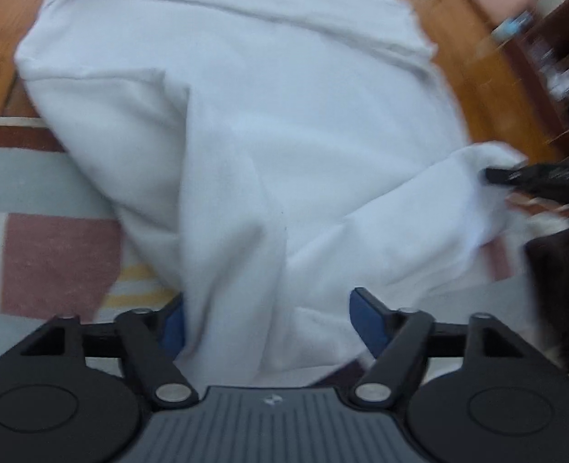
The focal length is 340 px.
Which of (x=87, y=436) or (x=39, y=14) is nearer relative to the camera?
(x=87, y=436)

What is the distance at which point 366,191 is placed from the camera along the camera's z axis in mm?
254

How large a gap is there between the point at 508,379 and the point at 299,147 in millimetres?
205

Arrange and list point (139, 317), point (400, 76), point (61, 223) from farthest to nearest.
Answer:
point (400, 76) → point (61, 223) → point (139, 317)

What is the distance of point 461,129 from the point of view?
0.380m

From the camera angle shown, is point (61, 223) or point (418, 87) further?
point (418, 87)

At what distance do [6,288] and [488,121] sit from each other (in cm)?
62.9

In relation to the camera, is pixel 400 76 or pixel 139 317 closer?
pixel 139 317

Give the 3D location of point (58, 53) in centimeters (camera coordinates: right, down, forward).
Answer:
(-15.0, -11.9, 17.0)

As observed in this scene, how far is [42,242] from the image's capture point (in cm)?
14.3

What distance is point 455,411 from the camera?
0.177 ft

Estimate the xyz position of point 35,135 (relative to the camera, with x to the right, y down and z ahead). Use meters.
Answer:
(-0.143, -0.055, 0.155)

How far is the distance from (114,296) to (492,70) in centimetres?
85.1

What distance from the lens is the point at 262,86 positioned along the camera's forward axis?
24.3 centimetres

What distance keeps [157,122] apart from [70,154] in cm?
5.3

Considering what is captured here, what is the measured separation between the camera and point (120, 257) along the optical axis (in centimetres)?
16.2

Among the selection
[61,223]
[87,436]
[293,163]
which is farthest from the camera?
[293,163]

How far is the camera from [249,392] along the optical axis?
0.063 m

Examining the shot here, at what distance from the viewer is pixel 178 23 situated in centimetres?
22.5

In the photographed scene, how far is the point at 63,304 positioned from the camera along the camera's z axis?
0.140 meters

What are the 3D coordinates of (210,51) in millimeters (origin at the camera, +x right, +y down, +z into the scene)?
(-55, -135, 230)

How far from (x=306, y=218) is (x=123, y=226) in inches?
4.40

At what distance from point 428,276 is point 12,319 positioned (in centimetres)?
26.8
